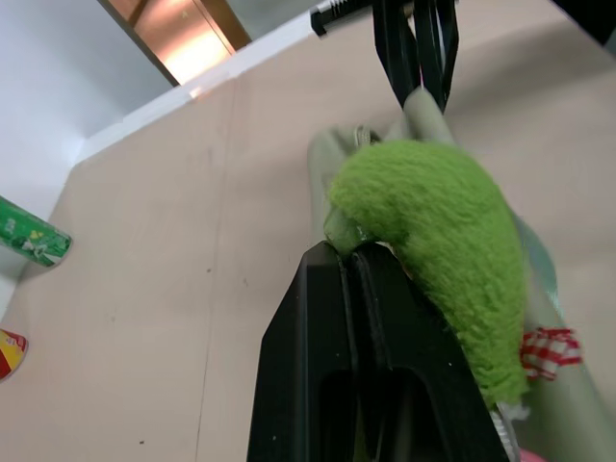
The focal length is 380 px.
Find the distance between the fuzzy plush near (x=437, y=249) and the camera. (in millimetres) A rough figure will do.
About 71 mm.
Please determine whether the surface at (x=585, y=282) is closer to the camera than the surface at (x=296, y=41).
Yes
What distance is there between the fuzzy plush near (x=437, y=249) and the surface at (x=74, y=169) in millimetres? A rough figure will do.
Just about 808 mm.
Could you estimate how far the surface at (x=470, y=215) is from the camera in millimetres? A rough figure will do.
Roughly 70 mm from the viewpoint.
Which is nearer to the camera, would you say: the surface at (x=74, y=169) or the surface at (x=276, y=320)?
Should be the surface at (x=276, y=320).
quick check: the surface at (x=199, y=379) or the surface at (x=42, y=326) closer to cam?
Closer: the surface at (x=199, y=379)
